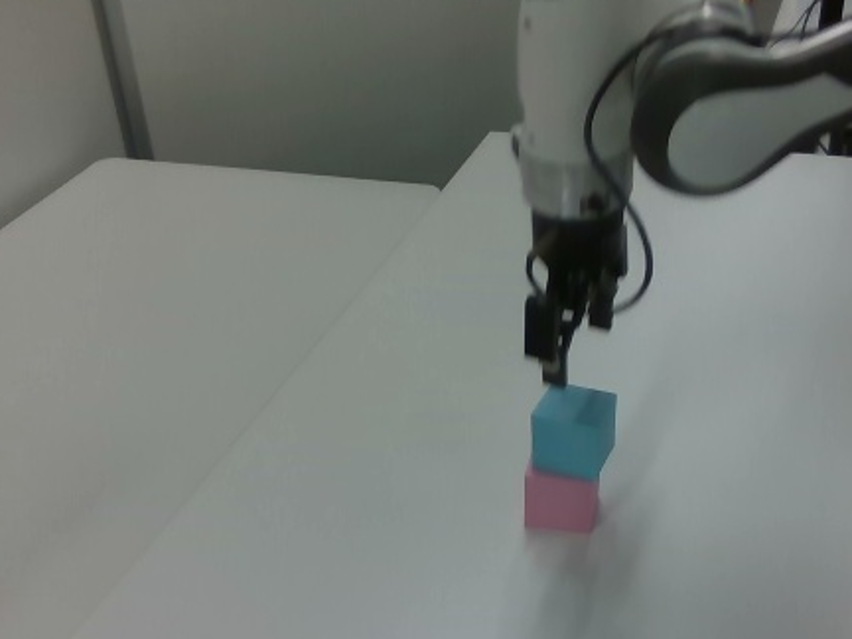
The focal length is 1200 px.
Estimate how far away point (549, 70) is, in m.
0.85
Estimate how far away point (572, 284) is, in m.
0.99
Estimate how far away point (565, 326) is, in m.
1.01
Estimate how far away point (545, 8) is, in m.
0.83
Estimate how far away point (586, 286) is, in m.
1.00
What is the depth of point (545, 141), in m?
0.90
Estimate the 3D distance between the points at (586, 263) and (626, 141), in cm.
10.2
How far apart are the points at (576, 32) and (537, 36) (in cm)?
2.9
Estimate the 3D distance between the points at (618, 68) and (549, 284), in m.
0.19
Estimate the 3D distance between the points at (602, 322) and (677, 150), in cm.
31.5
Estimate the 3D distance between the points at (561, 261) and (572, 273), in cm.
1.9
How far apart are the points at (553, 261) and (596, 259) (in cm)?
3.5
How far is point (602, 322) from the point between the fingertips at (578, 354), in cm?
4.4
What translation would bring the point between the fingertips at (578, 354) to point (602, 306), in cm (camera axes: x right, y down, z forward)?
2.3, -4.3, 0.9
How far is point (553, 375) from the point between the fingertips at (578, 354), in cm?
5.9
